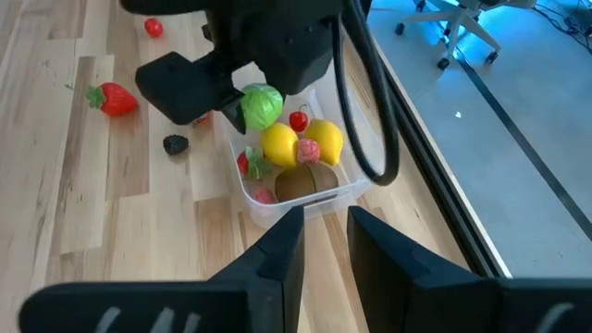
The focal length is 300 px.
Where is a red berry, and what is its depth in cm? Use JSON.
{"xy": [153, 26], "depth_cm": 42.7}
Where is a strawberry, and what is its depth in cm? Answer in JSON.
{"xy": [109, 98], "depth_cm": 33.9}
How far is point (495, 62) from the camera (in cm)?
193.5
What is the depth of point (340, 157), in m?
0.37
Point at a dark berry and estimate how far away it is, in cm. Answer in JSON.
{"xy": [176, 142], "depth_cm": 33.6}
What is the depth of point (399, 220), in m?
0.34
